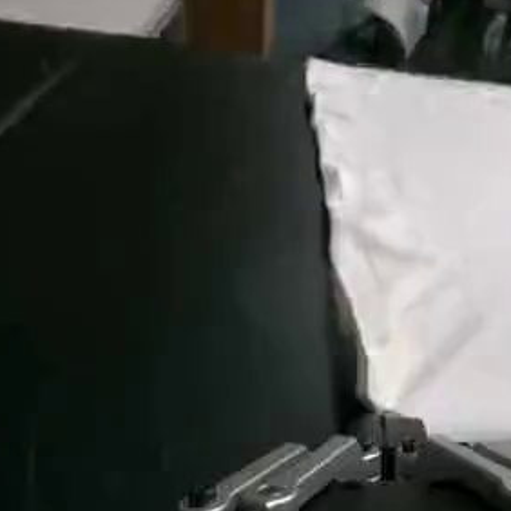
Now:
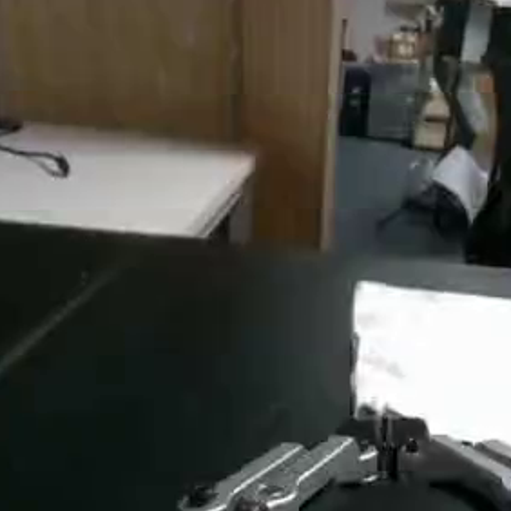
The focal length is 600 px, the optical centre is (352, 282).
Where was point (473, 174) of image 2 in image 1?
[413, 7]
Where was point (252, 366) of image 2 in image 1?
[219, 140]
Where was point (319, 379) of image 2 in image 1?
[279, 150]
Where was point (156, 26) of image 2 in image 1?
out of view
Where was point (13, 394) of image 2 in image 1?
[10, 153]
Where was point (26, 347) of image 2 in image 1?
[8, 120]
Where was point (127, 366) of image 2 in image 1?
[108, 137]
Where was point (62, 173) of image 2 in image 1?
out of view
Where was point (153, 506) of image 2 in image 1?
[155, 228]
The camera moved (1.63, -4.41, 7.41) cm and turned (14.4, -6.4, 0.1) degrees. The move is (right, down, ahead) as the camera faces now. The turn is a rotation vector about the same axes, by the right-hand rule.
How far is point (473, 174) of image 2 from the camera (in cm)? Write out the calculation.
Match in image 1: (413, 7)
Lens distortion: small
With the camera's turn undone = (413, 7) rotated by (-14.4, 6.4, -0.1) degrees = (474, 171)
Disparity in y = 171 - 174 = -3 px, too small to triangulate
Depth ~ 363.5 cm
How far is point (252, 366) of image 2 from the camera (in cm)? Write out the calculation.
Match in image 1: (219, 140)
Lens distortion: small
With the camera's turn undone = (219, 140) rotated by (-14.4, 6.4, -0.1) degrees = (291, 295)
Disparity in y = 295 - 366 = -71 px
Pixels from centre = 295 - 282 = 13 px
Depth = (focal length * move down - pixels from centre * move ahead) / disparity = (600 * (-4.41) - 13 * 7.41) / (-71) = (-2646 - 96.33) / (-71) = -2742.33 / (-71) = 38.6 cm
